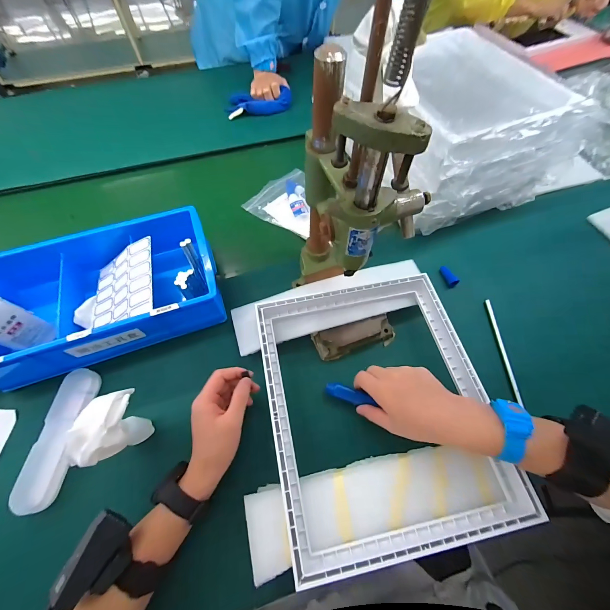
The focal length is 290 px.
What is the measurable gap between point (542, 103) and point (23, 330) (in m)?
0.891

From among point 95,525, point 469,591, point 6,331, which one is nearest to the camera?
point 95,525

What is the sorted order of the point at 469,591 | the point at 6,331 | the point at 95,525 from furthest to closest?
the point at 469,591 → the point at 6,331 → the point at 95,525

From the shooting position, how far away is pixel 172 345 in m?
0.507

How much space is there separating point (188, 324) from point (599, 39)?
1414mm

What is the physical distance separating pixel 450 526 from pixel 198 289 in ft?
1.476

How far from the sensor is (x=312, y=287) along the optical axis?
1.541 ft

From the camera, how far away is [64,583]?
0.259 meters

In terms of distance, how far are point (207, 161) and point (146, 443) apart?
62.0 centimetres

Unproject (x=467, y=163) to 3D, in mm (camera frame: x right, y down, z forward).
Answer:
(238, -207, 418)

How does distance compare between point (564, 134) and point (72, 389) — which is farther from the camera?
point (564, 134)

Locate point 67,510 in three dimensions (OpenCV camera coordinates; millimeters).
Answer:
(-310, 268, 372)

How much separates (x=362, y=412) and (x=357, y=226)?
25.3cm

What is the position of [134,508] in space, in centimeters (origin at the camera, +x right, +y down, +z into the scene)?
(-22.2, 26.5, 37.1)

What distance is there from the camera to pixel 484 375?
0.457 meters

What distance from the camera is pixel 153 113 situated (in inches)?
31.78

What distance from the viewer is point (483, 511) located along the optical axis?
32.3 cm

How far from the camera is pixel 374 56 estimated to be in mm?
199

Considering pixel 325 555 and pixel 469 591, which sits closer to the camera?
pixel 325 555

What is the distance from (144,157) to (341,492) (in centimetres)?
79.1

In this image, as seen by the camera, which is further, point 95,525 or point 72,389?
point 72,389

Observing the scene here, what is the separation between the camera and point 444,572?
0.437m

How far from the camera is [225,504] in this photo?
0.368 m
